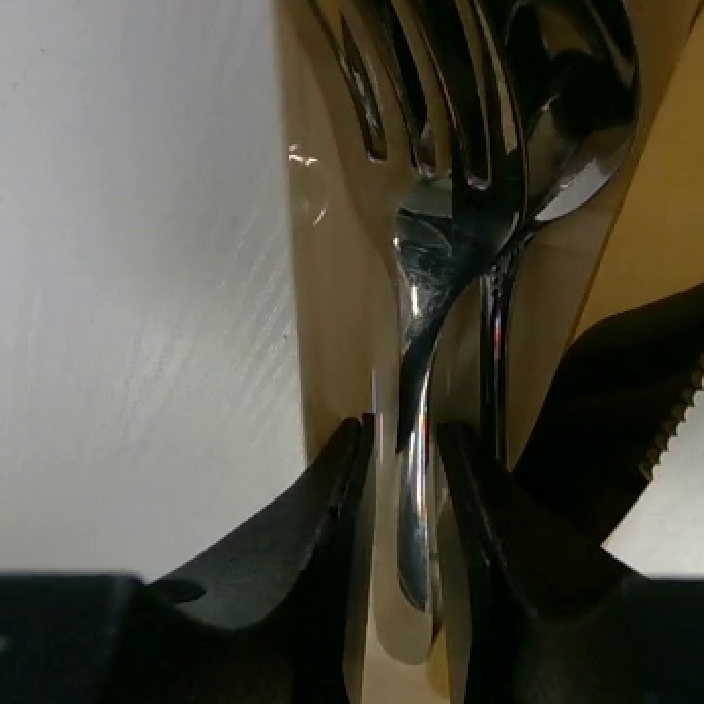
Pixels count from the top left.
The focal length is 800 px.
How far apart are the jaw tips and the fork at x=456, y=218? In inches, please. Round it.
2 inches
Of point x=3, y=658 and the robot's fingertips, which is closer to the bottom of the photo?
point x=3, y=658
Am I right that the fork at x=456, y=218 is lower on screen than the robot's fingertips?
no
